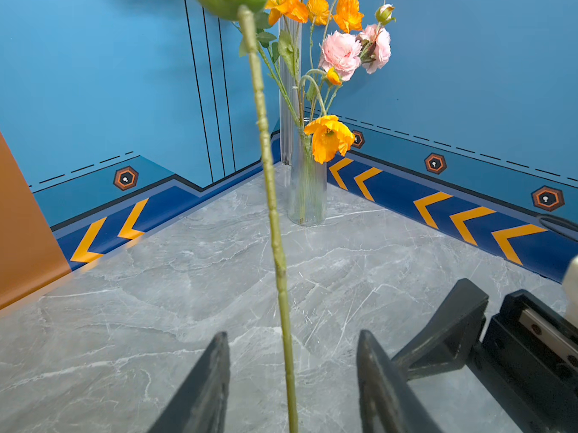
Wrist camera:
### What left-right and up-down translation of the end effector aligns it with the fuzzy stem at (245, 15), leaving depth alone? Reply in plain English.
13 millimeters to the left and 91 millimeters up in the tool frame.

### What forward distance along the approach axis separates the fingertips from the fuzzy stem at (245, 15)? Tell me briefly.
35 millimeters along the approach axis.

